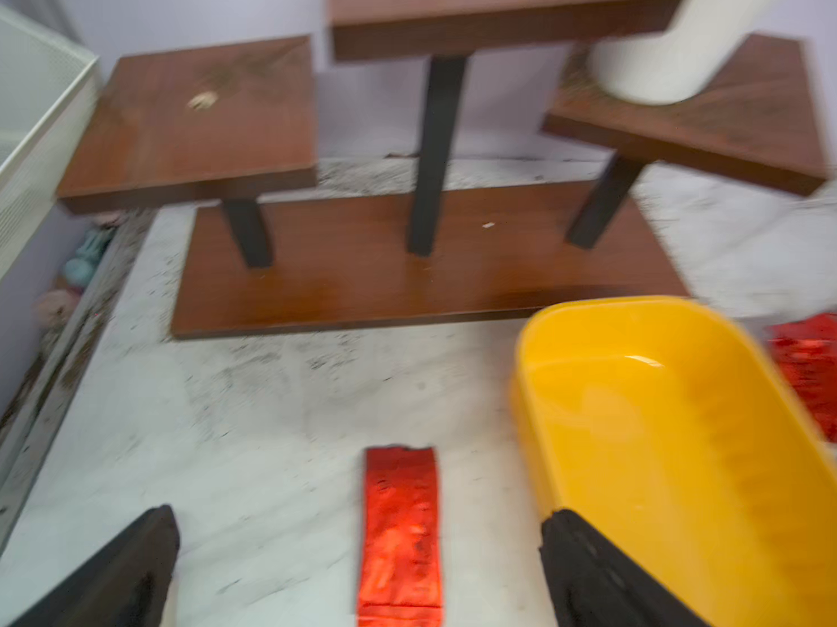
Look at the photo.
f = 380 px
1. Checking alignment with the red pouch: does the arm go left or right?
right
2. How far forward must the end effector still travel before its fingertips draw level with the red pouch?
about 10.0cm
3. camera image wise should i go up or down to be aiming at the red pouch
down
